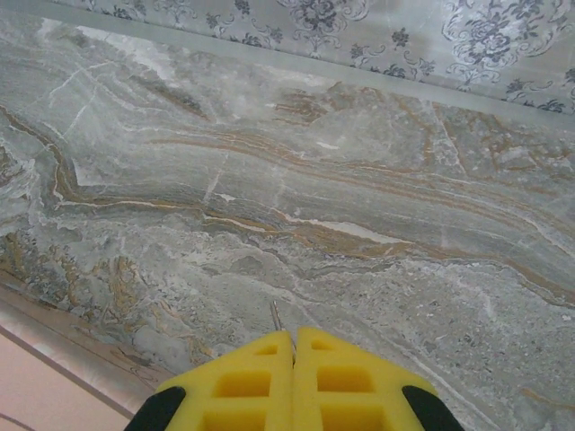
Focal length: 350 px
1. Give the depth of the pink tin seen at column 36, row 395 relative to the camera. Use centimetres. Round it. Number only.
16
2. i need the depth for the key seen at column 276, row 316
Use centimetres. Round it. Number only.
18
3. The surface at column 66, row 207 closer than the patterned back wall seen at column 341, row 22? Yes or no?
Yes.
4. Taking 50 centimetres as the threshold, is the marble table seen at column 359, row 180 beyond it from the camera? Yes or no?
No.
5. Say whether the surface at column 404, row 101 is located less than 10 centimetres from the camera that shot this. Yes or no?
No.
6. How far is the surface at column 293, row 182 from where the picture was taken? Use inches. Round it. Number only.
8
